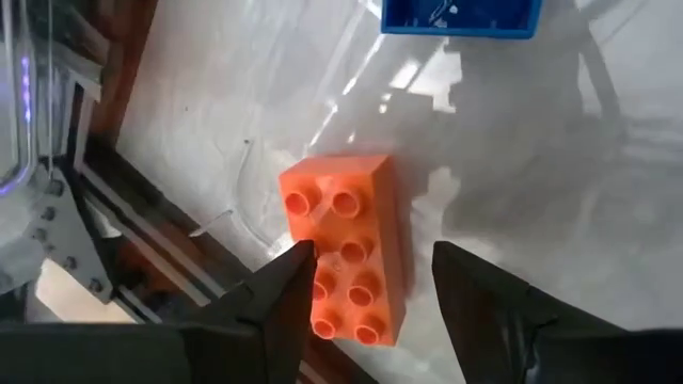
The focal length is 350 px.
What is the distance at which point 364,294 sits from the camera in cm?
11.2

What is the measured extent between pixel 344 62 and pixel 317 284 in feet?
0.241

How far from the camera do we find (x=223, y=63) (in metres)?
0.130

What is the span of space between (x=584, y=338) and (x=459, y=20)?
0.251ft

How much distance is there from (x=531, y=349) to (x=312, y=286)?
0.041 metres

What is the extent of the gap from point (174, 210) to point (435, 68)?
131 millimetres

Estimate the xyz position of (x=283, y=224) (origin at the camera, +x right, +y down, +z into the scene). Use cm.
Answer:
(-2.7, 1.3, 15.0)

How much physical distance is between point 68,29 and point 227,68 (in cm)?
5.2

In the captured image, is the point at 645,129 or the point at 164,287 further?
the point at 164,287

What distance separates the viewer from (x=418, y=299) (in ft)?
0.453

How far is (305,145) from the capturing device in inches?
5.15

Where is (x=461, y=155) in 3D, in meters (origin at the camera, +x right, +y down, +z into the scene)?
(0.037, -0.013, 0.110)

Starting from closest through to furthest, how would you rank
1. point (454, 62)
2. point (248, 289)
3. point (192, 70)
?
1. point (248, 289)
2. point (454, 62)
3. point (192, 70)

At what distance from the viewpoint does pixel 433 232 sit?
12.4cm

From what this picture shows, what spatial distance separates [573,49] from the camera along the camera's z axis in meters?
0.089

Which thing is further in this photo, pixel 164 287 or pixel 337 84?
pixel 164 287

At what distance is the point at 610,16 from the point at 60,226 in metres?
0.223

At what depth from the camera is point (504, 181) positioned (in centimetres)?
10.8

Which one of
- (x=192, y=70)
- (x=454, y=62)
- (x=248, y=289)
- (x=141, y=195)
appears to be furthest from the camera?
(x=141, y=195)

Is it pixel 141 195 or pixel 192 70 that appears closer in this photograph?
pixel 192 70

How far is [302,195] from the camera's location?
0.340 feet

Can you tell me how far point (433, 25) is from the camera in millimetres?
89

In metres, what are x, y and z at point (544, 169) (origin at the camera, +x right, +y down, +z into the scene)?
(0.060, -0.008, 0.102)
